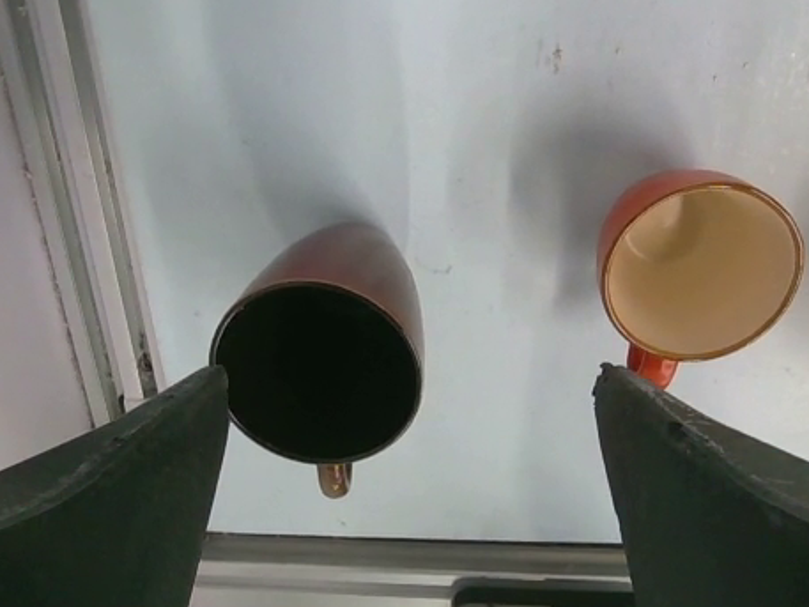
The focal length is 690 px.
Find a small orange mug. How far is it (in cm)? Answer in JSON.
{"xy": [700, 266], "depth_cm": 26.4}
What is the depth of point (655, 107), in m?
0.257
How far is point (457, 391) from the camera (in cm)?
31.9
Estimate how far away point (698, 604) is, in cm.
9.6
